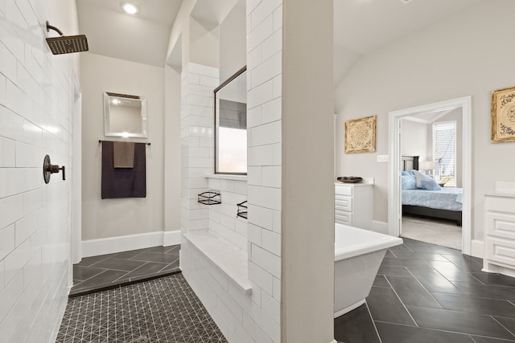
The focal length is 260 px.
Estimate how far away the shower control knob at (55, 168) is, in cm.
138.0
